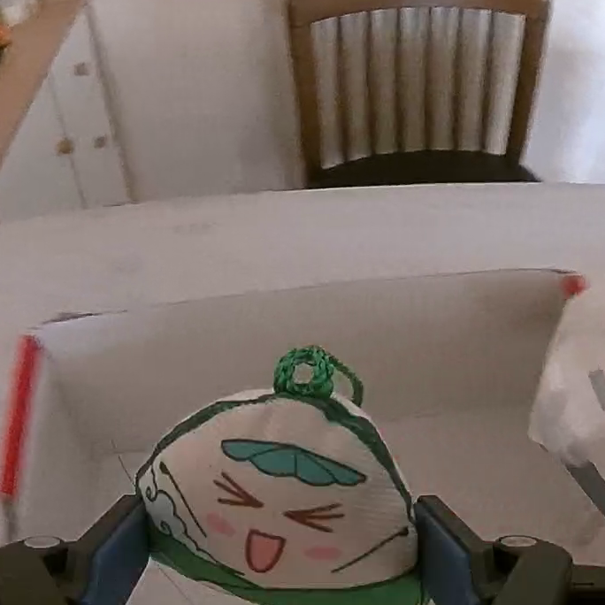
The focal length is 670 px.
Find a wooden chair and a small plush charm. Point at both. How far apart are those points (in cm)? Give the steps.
Wooden chair: at (414, 72), depth ~ 106.3 cm
Small plush charm: at (277, 496), depth ~ 12.9 cm
Gap across the image ~ 56.1 cm
Depth gap = 106.3 - 12.9 = 93.4 cm
Total distance = sqrt(gap across the image**2 + depth gap**2) = sqrt(56.1**2 + 93.4**2) = 109.0 cm
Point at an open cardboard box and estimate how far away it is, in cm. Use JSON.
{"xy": [287, 327], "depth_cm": 32.8}
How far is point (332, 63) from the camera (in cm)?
102.6
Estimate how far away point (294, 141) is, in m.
1.213
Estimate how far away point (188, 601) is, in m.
0.320
